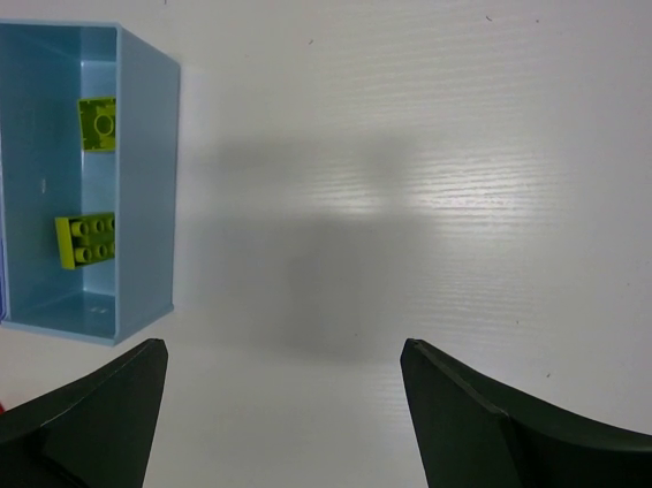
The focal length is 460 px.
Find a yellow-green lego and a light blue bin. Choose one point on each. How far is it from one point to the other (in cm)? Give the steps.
Yellow-green lego: at (84, 235), depth ≈ 27.9 cm
Light blue bin: at (48, 63), depth ≈ 26.9 cm
Difference in the image plane ≈ 10.4 cm
Depth difference = 27.9 - 26.9 = 1.0 cm
Distance = √(difference in the image plane² + depth difference²) = √(10.4² + 1.0²) = 10.4 cm
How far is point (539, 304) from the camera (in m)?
0.27
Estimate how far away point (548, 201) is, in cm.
26.0
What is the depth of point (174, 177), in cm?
29.8
